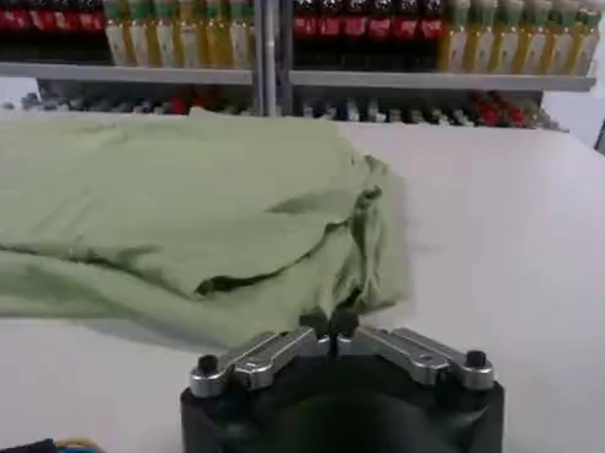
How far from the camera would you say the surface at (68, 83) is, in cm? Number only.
151.3
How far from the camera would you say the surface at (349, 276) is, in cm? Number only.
25.8
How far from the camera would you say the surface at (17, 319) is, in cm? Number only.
23.2
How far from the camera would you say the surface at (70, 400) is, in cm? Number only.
18.4
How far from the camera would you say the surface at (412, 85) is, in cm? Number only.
119.1
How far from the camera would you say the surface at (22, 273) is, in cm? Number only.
25.5
